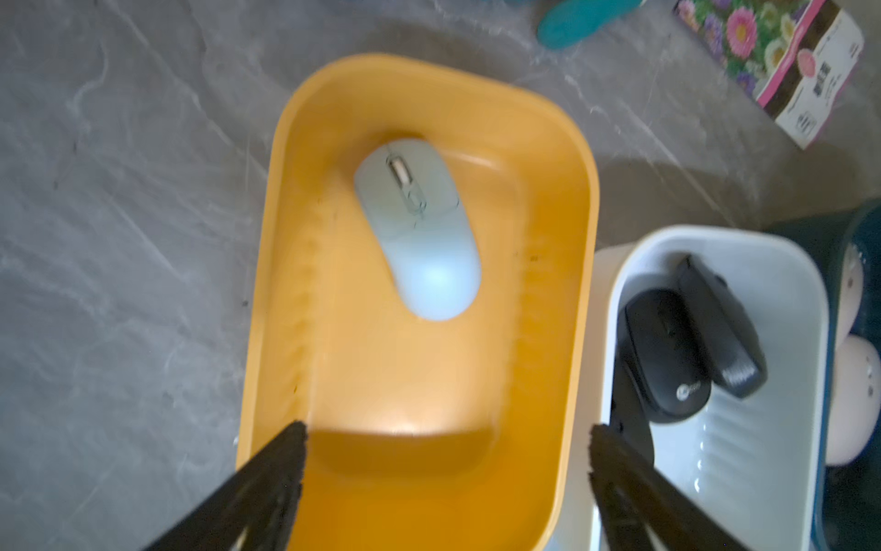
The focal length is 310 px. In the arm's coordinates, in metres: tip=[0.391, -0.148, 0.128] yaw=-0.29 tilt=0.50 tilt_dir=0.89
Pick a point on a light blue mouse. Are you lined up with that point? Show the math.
Light blue mouse: pixel (405, 188)
Spot straight below the gripper: (408, 343)
Offset right in the picture ≈ -0.003 m
Offset up in the picture ≈ 0.092 m
Picture right, in the arm's axes = (cos(yaw), sin(yaw)) = (cos(-0.29), sin(-0.29)) = (0.958, -0.286)
Picture up, in the arm's axes = (-sin(yaw), cos(yaw)) = (0.286, 0.958)
Move = offset right * picture right + offset up * picture up = -0.003 * (0.958, -0.286) + 0.092 * (0.286, 0.958) = (0.023, 0.089) m
Target = tip + move = (0.391, -0.148) + (0.023, 0.089) = (0.414, -0.059) m
Length of the move = sqrt(0.023^2 + 0.089^2) = 0.092 m
Lined up (within 0.02 m)? 0.092 >= 0.02, so no
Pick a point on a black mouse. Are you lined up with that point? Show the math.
Black mouse: pixel (656, 337)
Spot straight below the gripper: (408, 343)
Offset right in the picture ≈ 0.177 m
Offset up in the picture ≈ 0.001 m
Picture right, in the arm's axes = (cos(yaw), sin(yaw)) = (cos(-0.29), sin(-0.29)) = (0.958, -0.286)
Picture up, in the arm's axes = (-sin(yaw), cos(yaw)) = (0.286, 0.958)
Move = offset right * picture right + offset up * picture up = 0.177 * (0.958, -0.286) + 0.001 * (0.286, 0.958) = (0.170, -0.050) m
Target = tip + move = (0.391, -0.148) + (0.170, -0.050) = (0.561, -0.198) m
Length of the move = sqrt(0.170^2 + (-0.050)^2) = 0.177 m
Lined up (within 0.02 m)? 0.177 >= 0.02, so no
